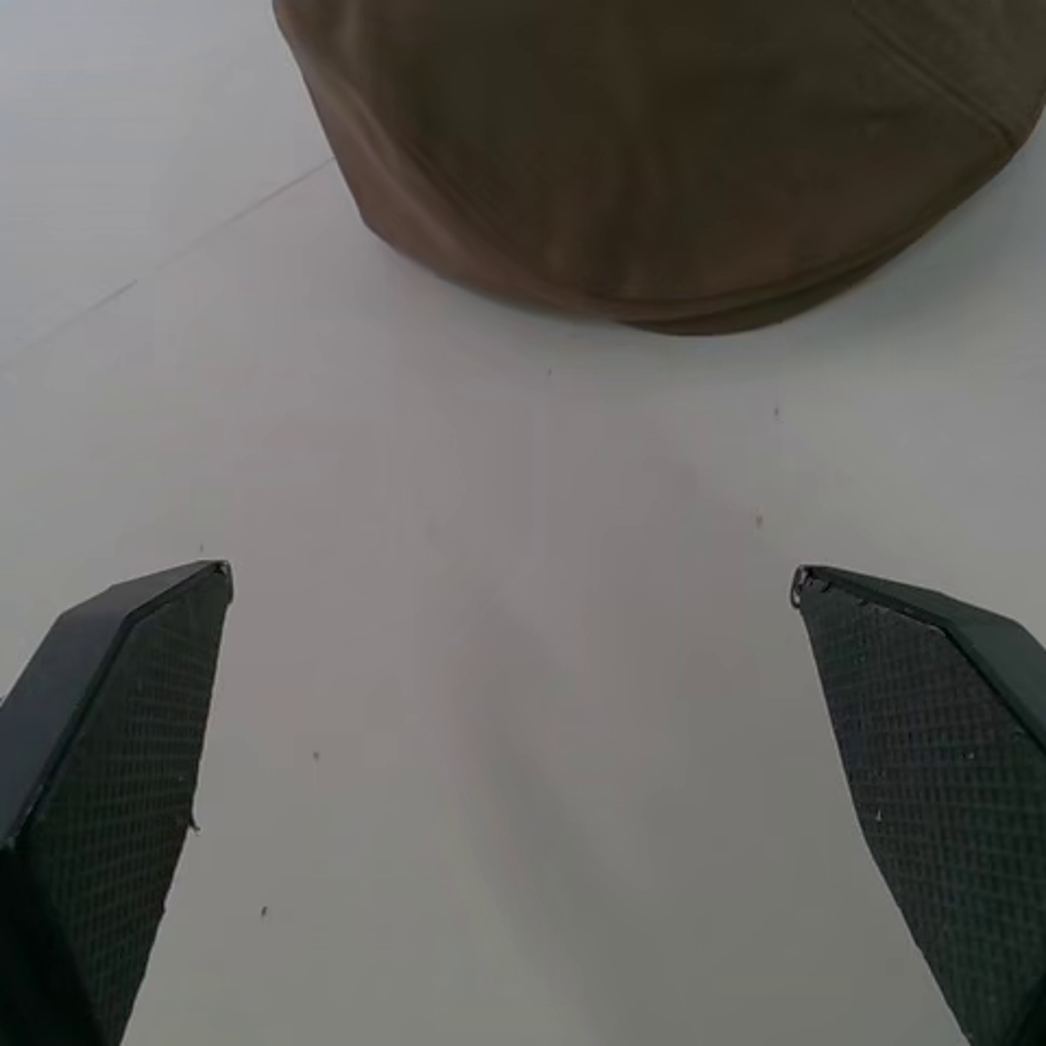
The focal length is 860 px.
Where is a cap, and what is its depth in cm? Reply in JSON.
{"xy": [674, 131], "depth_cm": 21.2}
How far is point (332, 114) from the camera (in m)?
0.256
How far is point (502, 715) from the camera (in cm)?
18.4
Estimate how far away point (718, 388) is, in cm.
21.7
